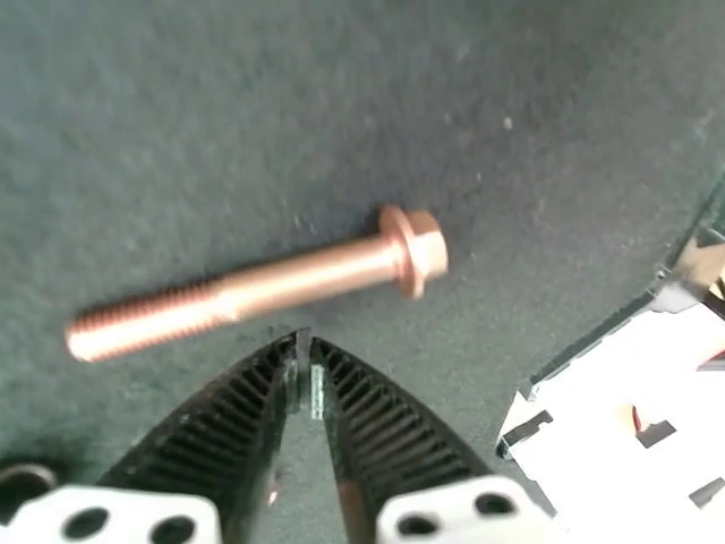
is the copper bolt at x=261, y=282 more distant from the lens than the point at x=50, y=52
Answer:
Yes
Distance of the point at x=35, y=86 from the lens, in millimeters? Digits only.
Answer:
77
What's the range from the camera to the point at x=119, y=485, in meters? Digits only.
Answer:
0.079
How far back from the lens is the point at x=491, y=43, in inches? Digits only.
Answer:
4.1
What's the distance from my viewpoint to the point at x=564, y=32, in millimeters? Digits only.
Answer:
111
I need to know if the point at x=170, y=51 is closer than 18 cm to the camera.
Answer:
Yes
